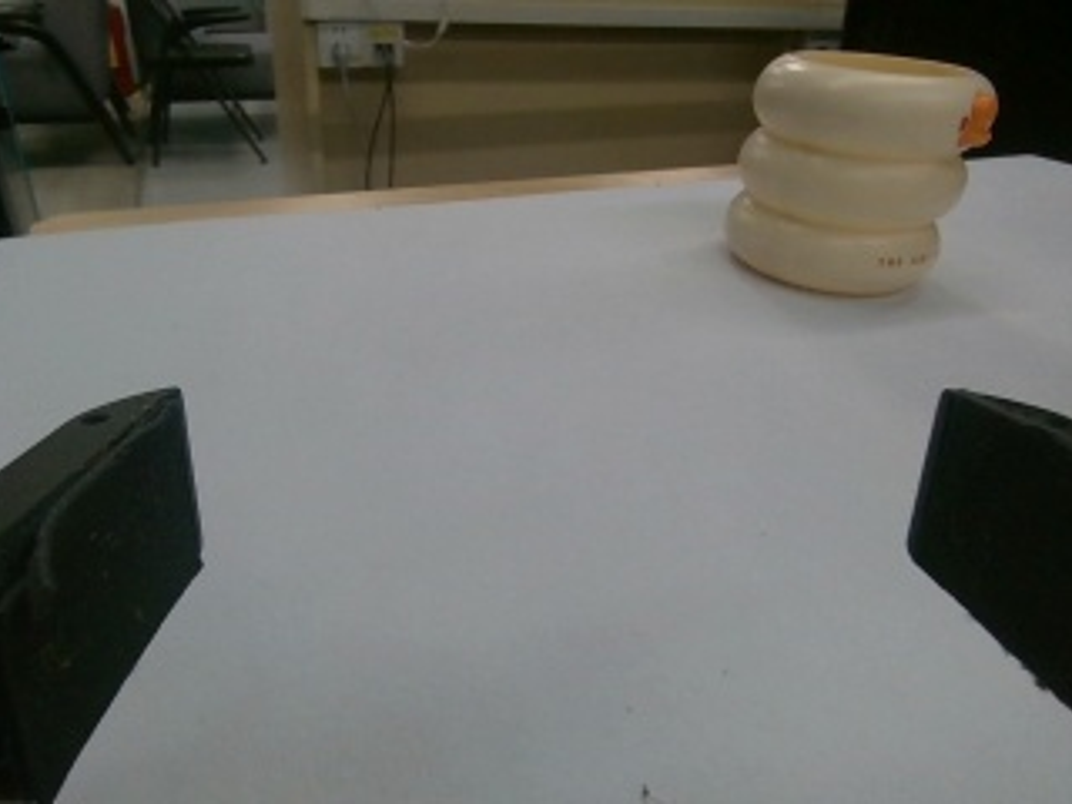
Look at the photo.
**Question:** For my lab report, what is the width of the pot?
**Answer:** From the image, the width of the pot is estimated at 9.8 cm.

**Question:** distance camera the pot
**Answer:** The estimated depth of the pot from the camera is 32.2 cm.

